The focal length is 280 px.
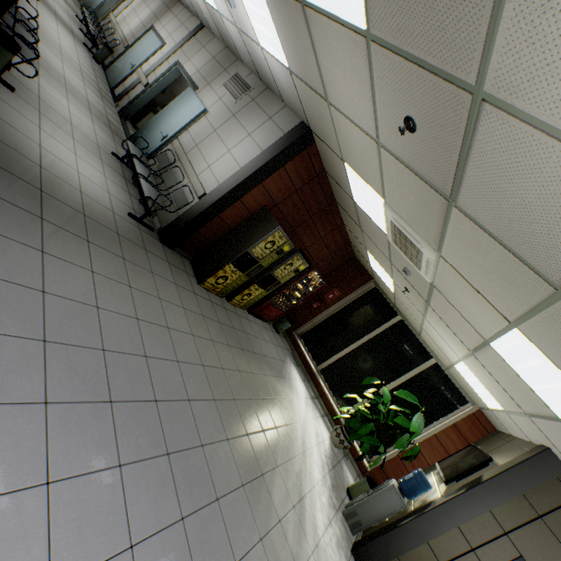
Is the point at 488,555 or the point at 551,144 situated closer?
the point at 551,144

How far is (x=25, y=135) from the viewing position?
355cm

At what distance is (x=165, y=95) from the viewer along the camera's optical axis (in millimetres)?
8484

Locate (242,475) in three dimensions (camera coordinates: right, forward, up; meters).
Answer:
(-0.44, 3.24, -2.25)

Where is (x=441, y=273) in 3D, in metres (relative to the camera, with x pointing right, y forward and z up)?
(2.02, 3.52, 0.09)

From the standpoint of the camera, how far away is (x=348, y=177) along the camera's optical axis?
14.8 ft

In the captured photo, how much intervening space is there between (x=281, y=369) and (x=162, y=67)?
28.6 feet

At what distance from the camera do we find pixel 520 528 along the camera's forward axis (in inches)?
149

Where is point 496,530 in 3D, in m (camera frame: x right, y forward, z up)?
(2.98, 3.87, -3.45)

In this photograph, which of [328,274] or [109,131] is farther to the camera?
[328,274]

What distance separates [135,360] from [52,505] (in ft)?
4.38

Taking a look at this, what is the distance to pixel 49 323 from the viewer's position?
2.31 m

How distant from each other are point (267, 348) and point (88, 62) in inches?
384

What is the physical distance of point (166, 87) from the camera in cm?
769

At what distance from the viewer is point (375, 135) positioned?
9.29 feet

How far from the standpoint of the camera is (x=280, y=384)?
604 centimetres

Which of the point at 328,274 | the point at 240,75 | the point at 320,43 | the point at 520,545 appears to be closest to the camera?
the point at 320,43

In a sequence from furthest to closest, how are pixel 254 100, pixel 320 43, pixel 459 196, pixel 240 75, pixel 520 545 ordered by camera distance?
1. pixel 240 75
2. pixel 254 100
3. pixel 520 545
4. pixel 320 43
5. pixel 459 196

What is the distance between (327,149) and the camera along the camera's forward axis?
4578mm

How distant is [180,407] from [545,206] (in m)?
3.45

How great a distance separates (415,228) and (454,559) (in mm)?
4633

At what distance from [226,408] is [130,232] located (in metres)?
3.01
